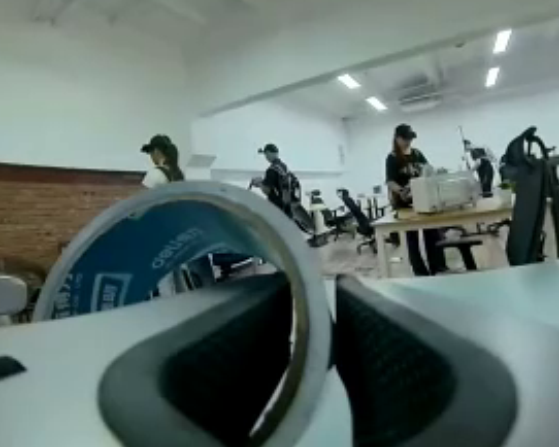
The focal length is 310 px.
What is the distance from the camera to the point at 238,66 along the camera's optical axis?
3.174m

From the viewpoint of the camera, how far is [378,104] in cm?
510.8

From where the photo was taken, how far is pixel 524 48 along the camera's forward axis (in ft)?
11.875

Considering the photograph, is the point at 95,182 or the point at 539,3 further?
the point at 95,182

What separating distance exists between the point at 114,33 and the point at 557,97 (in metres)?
6.547

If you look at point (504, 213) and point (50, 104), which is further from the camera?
point (50, 104)

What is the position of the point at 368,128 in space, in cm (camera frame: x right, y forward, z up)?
(166.0, 546.7, 172.5)

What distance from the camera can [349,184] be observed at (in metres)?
5.804

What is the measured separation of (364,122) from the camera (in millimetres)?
5483

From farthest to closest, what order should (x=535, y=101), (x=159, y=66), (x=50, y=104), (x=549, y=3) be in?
(x=535, y=101), (x=159, y=66), (x=50, y=104), (x=549, y=3)

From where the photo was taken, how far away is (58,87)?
2426 millimetres

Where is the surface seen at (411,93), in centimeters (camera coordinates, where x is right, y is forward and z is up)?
(235.1, 485.8, 221.5)

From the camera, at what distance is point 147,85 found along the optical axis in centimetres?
319.5

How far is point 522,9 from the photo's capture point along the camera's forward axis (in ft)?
5.287

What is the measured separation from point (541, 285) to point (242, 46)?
347.8 centimetres

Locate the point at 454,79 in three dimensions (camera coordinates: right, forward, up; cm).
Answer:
(300.8, 439.5, 232.4)

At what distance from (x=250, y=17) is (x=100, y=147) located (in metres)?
2.156

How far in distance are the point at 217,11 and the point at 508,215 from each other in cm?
358.1

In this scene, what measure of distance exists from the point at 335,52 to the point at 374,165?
10.718ft

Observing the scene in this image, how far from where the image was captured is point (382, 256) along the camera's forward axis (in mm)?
2166

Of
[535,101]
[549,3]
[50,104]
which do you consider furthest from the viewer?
[535,101]

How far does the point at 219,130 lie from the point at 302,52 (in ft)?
5.843

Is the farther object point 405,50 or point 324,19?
point 324,19
